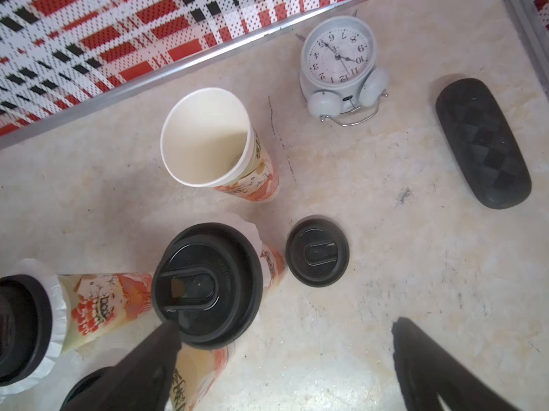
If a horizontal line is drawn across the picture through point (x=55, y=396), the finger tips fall above it.
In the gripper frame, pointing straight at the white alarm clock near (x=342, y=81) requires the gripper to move up.
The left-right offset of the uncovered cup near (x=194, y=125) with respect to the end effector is 91 mm to the left.
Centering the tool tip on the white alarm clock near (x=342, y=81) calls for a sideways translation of 79 mm to the right.
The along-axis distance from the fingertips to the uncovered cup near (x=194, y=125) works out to 183 mm.
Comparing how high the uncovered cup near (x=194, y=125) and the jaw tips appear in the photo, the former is higher.
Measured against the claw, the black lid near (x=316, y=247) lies right.
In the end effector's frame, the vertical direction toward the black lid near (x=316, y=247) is down.
